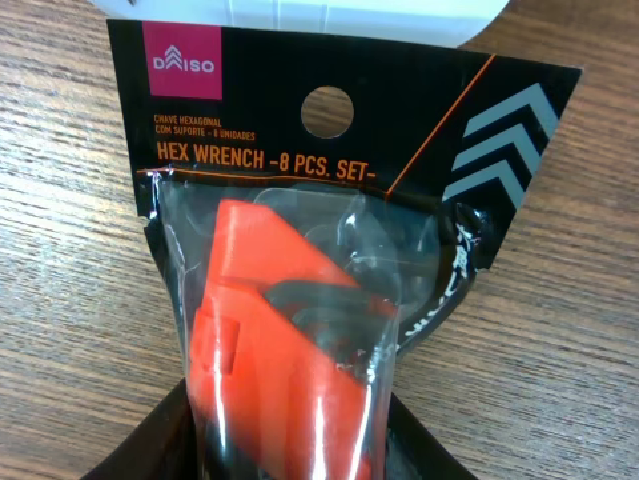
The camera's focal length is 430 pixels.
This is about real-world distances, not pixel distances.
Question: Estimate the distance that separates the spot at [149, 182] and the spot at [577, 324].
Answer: about 10.7 cm

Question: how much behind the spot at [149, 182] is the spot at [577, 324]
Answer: about 2.5 cm

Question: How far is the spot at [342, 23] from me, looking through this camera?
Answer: about 9.6 cm

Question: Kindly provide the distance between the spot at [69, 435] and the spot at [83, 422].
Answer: about 0.5 cm

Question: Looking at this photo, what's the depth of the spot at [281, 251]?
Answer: about 8.1 cm

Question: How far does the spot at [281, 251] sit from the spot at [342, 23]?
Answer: about 5.3 cm

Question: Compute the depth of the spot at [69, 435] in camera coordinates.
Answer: about 10.0 cm

